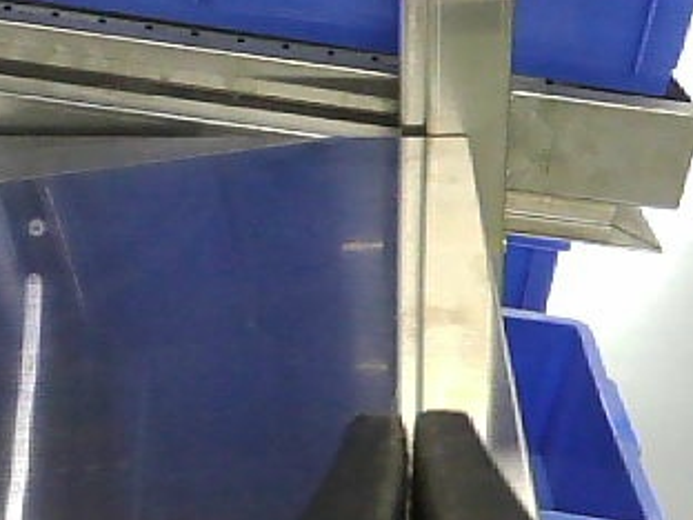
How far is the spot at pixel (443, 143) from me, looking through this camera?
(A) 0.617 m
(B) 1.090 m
(A)
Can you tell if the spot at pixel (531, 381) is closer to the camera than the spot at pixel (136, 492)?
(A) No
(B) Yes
(A)
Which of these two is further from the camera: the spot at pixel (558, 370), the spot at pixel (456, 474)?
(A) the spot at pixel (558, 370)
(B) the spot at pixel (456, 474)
(A)
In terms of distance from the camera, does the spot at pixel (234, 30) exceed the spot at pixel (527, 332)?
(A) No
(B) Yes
(A)
